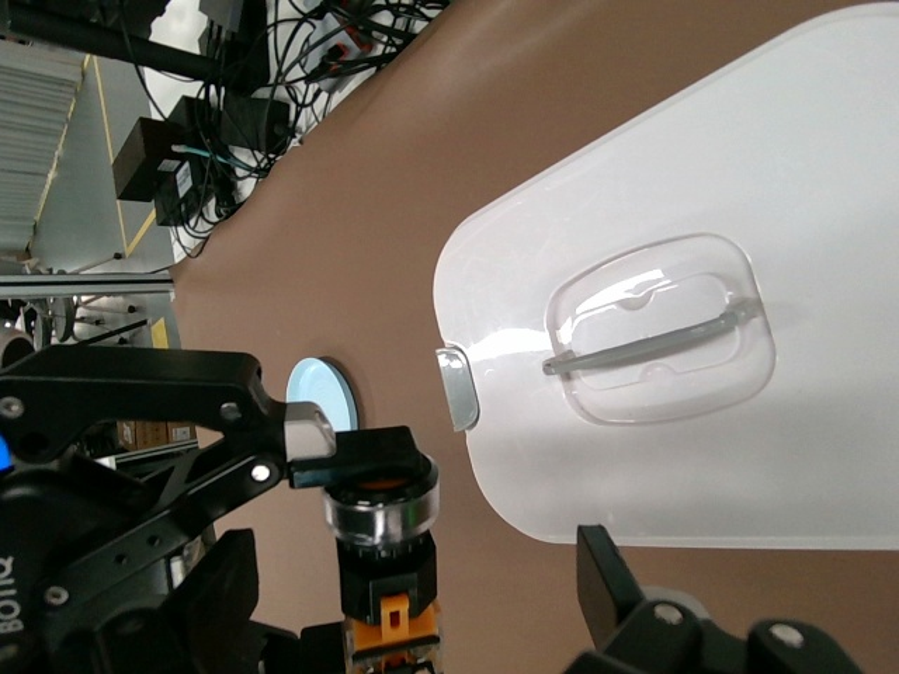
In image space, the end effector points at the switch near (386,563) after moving down.
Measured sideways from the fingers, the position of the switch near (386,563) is 10 mm left.
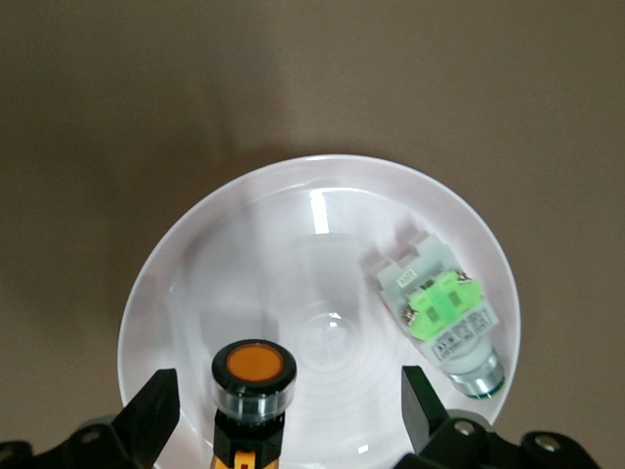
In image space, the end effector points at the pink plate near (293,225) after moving up.
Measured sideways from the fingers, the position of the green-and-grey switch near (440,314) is 65 mm right.
